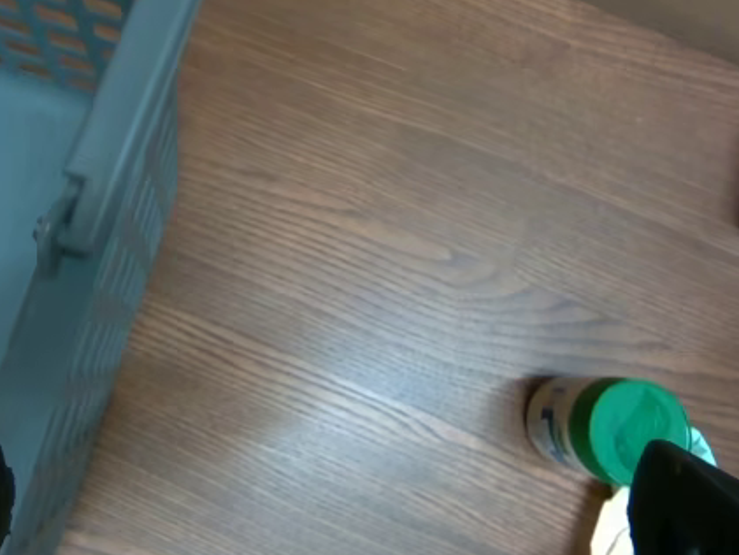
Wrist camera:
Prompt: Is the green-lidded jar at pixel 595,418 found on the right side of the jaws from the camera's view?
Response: yep

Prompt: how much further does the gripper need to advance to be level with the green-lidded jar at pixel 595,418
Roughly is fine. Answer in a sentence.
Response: The green-lidded jar at pixel 595,418 lies ahead of the gripper tips, along the gripper axis, by 16 cm.

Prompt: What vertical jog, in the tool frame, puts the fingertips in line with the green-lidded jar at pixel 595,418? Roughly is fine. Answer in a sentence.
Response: For the arm to point straight at the green-lidded jar at pixel 595,418, its up/down shift in the end effector's frame is 12 cm down.

